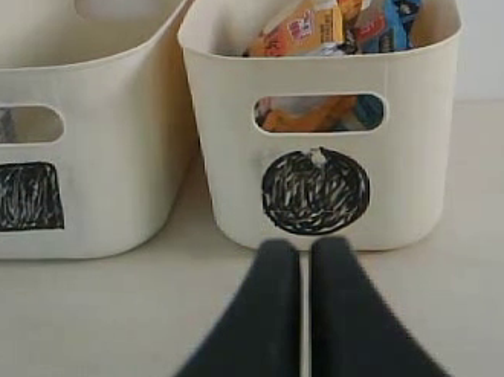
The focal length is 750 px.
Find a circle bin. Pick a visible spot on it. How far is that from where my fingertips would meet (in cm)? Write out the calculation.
Where the fingertips would meet: pixel (302, 290), depth ≈ 12.0 cm
Circle bin: pixel (374, 180), depth ≈ 46.0 cm
Ahead = object depth - fingertip depth = 46.0 - 12.0 = 34.0 cm
Right of the fingertips ≈ 4.3 cm
Down from the fingertips ≈ 2.4 cm
Distance = √(ahead² + right² + down²) = √(34.0² + 4.3² + 2.4²) = 34.4 cm
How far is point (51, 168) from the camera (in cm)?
46.3
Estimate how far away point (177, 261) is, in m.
0.492
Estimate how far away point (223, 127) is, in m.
0.455
